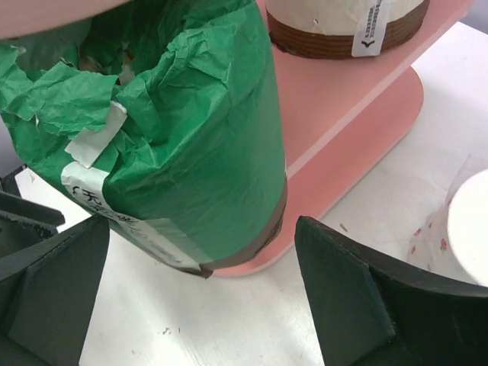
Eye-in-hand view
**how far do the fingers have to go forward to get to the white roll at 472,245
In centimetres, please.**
approx. 3.9 cm

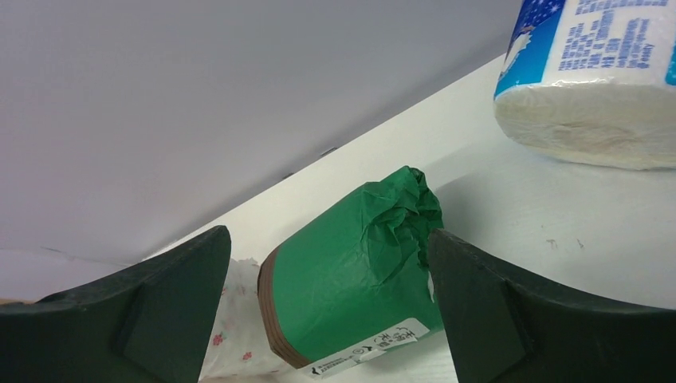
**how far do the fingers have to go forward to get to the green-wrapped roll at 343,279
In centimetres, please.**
approx. 1.4 cm

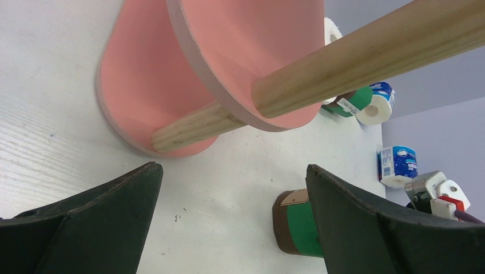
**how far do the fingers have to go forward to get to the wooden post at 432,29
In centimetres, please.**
approx. 2.0 cm

